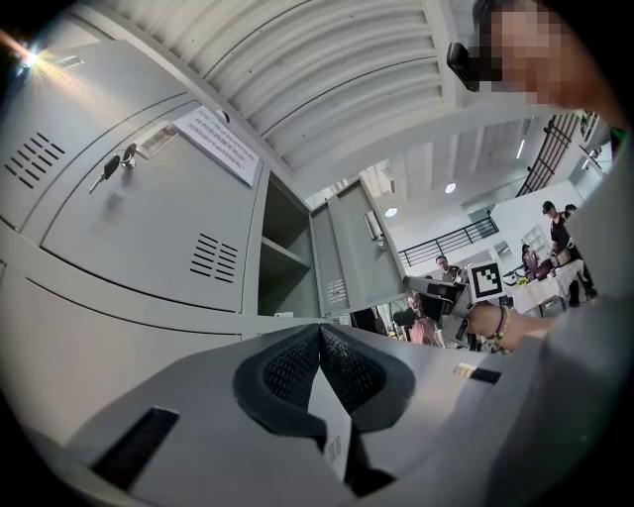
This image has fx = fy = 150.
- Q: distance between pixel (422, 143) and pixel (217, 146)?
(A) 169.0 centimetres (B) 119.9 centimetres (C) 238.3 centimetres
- (A) 169.0 centimetres
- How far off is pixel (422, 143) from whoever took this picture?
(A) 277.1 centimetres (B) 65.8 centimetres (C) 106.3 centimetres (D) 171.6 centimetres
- (C) 106.3 centimetres
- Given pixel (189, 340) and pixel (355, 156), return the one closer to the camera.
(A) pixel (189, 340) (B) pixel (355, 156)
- (A) pixel (189, 340)
